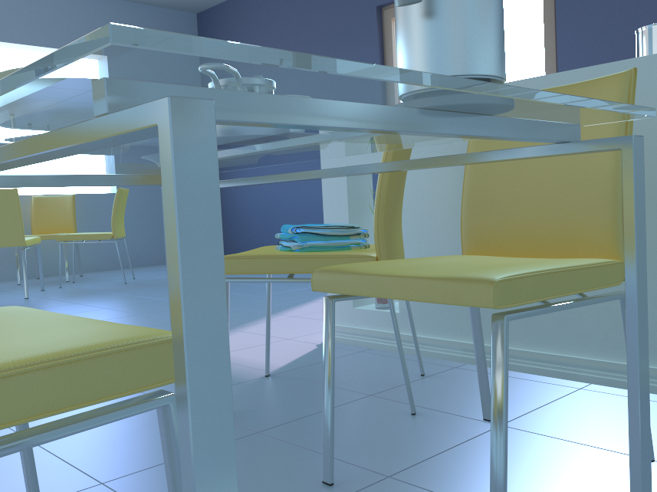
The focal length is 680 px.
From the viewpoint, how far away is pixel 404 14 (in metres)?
0.71

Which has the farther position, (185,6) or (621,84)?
(185,6)

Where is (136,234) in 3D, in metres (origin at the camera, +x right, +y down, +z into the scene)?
(-1.82, -0.11, 6.51)

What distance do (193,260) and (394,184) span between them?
120cm

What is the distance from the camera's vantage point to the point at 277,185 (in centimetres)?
617

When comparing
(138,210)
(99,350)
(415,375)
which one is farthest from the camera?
(138,210)

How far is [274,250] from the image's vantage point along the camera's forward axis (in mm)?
1758

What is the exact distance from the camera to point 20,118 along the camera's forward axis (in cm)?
63

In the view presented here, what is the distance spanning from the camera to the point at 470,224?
1.38 metres

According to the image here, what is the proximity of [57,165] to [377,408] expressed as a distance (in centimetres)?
89

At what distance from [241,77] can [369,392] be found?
137cm

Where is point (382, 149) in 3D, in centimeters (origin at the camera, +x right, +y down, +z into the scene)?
(9, -17, 116)

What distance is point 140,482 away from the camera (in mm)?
1252

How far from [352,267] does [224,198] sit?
5.81 metres

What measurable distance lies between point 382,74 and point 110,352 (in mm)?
309

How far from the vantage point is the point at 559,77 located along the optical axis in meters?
1.73

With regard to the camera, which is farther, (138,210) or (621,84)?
(138,210)

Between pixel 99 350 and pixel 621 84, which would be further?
pixel 621 84

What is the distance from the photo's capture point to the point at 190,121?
1.34ft

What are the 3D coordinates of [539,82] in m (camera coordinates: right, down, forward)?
(0.55, -0.43, 1.77)

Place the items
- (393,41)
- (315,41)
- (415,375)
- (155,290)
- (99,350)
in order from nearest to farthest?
(99,350) < (415,375) < (155,290) < (393,41) < (315,41)

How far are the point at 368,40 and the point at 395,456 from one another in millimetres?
4387

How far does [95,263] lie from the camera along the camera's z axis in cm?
625
